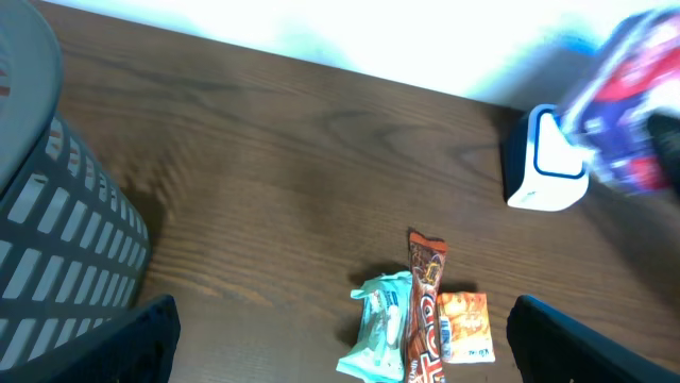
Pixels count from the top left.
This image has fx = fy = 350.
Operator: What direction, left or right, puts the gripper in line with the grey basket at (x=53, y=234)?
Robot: left
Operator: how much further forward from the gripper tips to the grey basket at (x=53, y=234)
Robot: 10.0 centimeters
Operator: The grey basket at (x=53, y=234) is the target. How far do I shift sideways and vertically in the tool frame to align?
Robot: left by 17.1 centimeters and down by 4.0 centimeters
